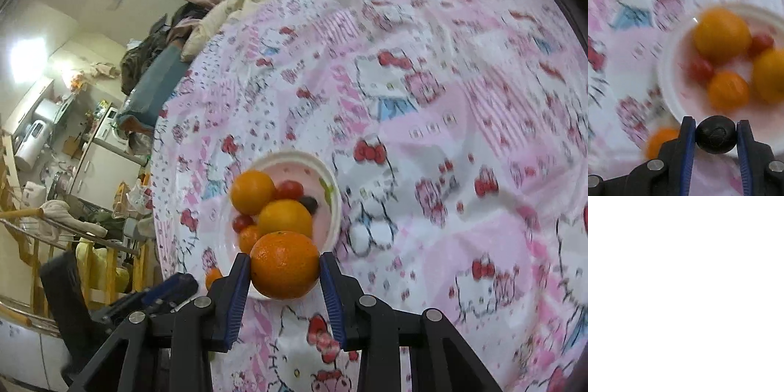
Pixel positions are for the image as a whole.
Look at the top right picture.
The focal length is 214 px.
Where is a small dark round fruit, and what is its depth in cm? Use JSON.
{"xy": [716, 138], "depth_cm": 11.1}
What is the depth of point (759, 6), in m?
0.282
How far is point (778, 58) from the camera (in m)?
0.212
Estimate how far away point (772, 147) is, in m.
0.201
